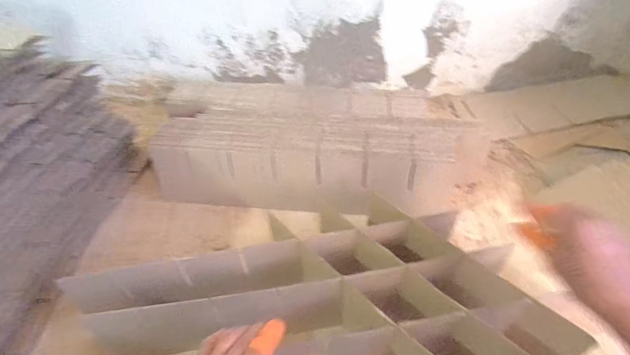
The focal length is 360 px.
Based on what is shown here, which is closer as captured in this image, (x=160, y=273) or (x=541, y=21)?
(x=160, y=273)

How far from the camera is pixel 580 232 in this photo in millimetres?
339

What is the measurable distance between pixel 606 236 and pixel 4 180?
0.70 metres

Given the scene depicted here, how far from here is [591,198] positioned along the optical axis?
25.20 inches

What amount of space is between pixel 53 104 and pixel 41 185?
0.412 feet

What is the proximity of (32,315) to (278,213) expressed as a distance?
401 mm

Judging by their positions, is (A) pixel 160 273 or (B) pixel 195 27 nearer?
(A) pixel 160 273

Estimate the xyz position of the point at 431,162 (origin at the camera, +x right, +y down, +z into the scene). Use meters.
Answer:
(0.203, -0.026, 0.619)

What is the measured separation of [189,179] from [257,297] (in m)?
0.32

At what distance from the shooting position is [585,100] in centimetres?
87.3

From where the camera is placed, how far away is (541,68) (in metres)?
0.91

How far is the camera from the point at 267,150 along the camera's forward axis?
2.084 ft

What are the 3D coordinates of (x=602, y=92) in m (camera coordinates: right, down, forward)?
(0.702, -0.206, 0.867)

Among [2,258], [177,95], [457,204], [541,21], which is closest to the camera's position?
[2,258]

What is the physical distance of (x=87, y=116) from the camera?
622 mm

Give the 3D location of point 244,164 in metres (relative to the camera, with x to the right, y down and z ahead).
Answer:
(-0.130, -0.024, 0.658)

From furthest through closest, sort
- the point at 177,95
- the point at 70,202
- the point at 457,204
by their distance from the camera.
the point at 177,95 → the point at 457,204 → the point at 70,202

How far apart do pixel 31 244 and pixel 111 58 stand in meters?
0.57

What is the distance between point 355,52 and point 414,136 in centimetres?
34.4

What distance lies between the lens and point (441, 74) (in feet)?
3.04

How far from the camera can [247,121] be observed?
28.17 inches

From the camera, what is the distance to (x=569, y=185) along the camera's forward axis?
673 millimetres

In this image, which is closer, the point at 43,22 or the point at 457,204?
the point at 457,204
